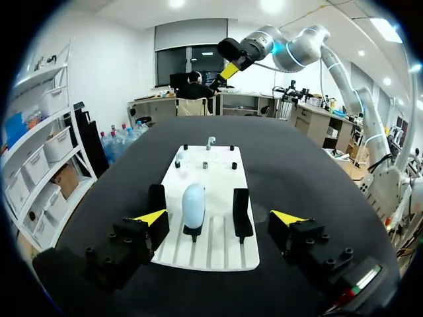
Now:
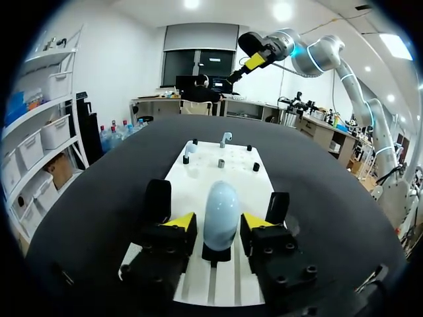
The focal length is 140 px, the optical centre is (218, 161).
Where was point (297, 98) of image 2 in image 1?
[291, 87]
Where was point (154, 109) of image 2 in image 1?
[152, 109]
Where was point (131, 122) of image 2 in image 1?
[130, 125]
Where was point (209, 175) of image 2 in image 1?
[196, 176]
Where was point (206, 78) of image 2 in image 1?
[199, 75]
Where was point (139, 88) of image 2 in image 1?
[135, 91]
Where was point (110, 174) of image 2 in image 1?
[119, 182]
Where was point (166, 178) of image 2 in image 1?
[162, 182]
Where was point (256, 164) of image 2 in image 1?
[233, 163]
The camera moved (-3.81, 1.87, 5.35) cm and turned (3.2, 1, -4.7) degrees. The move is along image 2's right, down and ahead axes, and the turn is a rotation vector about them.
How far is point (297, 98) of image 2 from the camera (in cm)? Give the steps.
In image 1: (291, 87)
Lens distortion: too large to triangulate
Depth by eye ≈ 179.0 cm
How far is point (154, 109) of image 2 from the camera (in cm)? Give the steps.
In image 1: (152, 109)
Lens distortion: too large to triangulate
Depth by eye ≈ 265.3 cm
